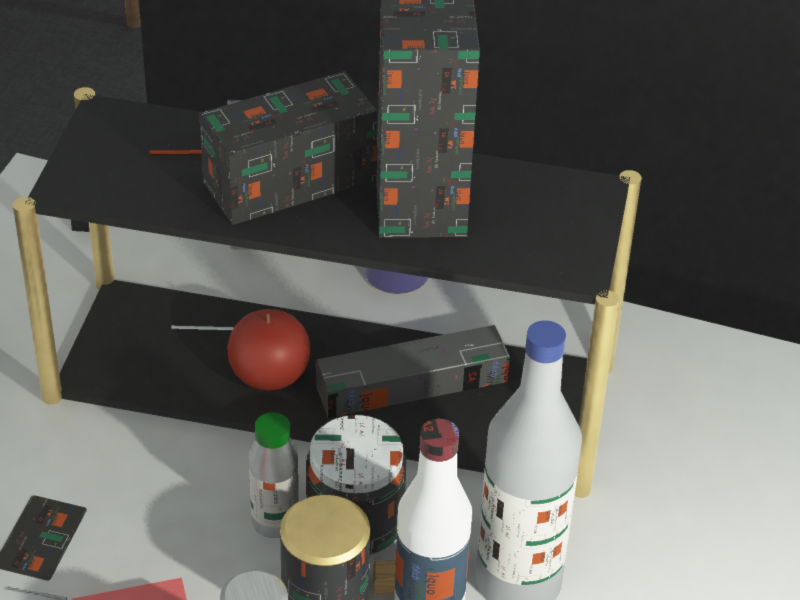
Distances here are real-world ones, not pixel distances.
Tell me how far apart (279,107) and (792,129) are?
2.470ft

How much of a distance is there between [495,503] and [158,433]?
0.38 metres

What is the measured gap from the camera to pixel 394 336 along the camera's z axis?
1850mm

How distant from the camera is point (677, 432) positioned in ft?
5.84

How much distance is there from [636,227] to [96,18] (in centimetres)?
134.3

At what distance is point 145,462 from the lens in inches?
68.28

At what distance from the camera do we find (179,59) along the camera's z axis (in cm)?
235.1

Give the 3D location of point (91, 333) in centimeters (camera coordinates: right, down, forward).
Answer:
(-30.2, 3.3, 184.1)

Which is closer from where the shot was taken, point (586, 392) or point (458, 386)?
point (586, 392)

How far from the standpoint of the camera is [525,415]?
58.26 inches

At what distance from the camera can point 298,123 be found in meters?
1.59

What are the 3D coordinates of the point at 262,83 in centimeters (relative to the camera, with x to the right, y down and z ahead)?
(-17.0, -26.8, 233.3)

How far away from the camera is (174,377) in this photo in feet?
5.91

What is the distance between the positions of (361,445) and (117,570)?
241 millimetres

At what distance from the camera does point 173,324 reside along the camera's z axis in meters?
1.85

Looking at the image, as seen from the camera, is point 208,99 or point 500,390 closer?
point 500,390

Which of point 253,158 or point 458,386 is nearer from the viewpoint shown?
point 253,158
